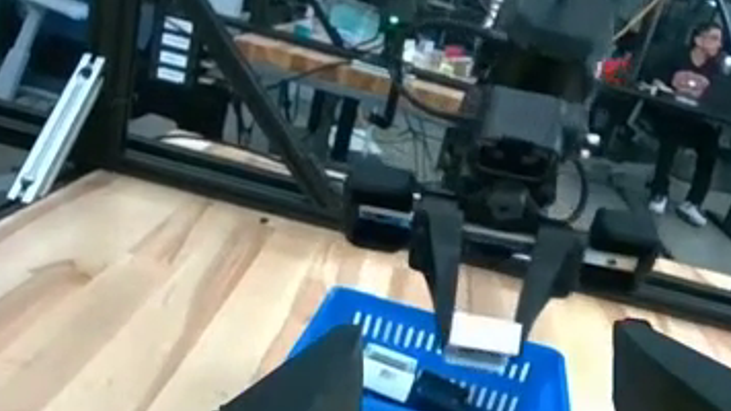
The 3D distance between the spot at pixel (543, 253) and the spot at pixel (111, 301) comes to 29 cm.
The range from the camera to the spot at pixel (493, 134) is 35 cm.
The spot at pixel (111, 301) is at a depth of 47 cm.
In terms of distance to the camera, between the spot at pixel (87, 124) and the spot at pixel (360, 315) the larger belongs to the spot at pixel (87, 124).
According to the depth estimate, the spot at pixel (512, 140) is 35 cm from the camera.
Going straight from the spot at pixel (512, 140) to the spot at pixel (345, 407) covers 28 cm.
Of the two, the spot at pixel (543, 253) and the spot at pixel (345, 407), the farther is the spot at pixel (543, 253).
